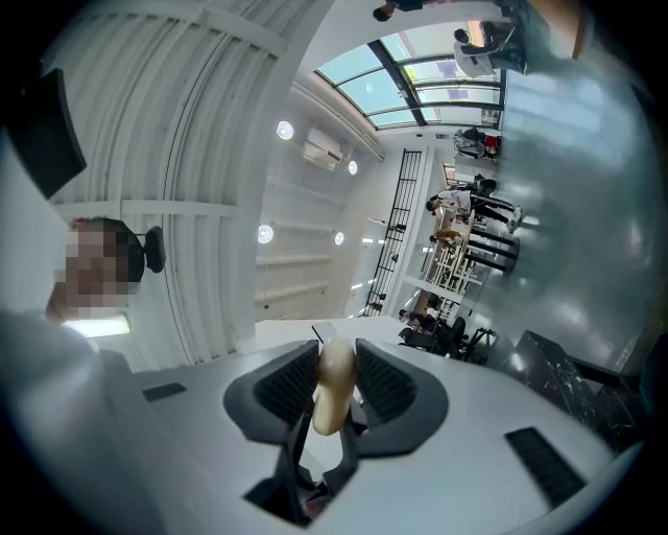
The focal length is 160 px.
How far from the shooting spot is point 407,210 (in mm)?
6095

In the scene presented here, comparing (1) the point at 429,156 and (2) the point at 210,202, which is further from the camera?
(1) the point at 429,156

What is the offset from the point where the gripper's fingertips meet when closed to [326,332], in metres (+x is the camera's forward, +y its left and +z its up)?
(1.593, 0.097, -0.725)

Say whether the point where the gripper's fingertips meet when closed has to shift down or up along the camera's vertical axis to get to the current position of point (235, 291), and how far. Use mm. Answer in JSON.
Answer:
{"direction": "down", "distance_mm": 249}

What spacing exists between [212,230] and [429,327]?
4.32 m

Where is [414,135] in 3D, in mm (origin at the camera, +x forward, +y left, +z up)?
(4514, -2939, 4761)

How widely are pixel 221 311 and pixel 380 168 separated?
7873 mm

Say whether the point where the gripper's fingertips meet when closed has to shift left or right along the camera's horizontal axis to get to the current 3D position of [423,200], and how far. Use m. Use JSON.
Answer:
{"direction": "right", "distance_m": 3.455}

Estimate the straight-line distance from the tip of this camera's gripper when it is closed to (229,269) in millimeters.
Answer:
1876

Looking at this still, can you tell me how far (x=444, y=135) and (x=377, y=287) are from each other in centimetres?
692.9

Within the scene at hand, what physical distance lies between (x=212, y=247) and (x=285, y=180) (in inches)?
174.66

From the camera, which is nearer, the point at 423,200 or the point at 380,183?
the point at 423,200

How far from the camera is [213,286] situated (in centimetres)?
156.1

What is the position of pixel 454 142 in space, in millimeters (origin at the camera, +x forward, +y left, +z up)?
(3689, -3933, 4010)

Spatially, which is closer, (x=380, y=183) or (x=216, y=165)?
(x=216, y=165)

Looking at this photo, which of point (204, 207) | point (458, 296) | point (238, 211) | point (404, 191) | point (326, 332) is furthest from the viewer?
point (404, 191)

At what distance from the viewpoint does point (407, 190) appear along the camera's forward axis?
234.37 inches

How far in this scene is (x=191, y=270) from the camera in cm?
133.3

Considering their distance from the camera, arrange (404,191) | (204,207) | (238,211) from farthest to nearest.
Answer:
(404,191) → (238,211) → (204,207)

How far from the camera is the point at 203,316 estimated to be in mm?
1547

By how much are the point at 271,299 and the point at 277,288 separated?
509mm

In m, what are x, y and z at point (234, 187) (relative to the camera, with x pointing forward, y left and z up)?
(1.312, 0.996, 0.753)

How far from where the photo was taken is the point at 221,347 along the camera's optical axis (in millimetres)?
1831

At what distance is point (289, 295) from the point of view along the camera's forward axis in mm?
7112

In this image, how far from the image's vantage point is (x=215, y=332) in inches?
67.59

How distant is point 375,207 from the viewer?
23.123 feet

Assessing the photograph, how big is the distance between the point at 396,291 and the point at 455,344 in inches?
207.56
